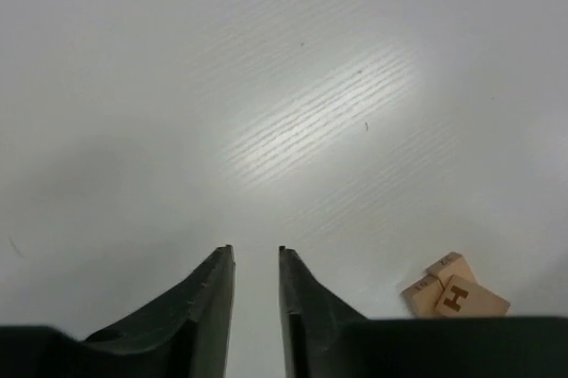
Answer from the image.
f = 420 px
Seen in this image, does the gripper lie left or right of the small tan wood block @ (421,295)? Answer: left
If the gripper travels 3 cm the way it's pointing, do its fingertips stop short of the point level with the small tan wood block @ (421,295)? True or false? Answer: true
Please indicate whether the tan cube @ (452,265) is to the right or left of the gripper jaws in the image. Answer: right
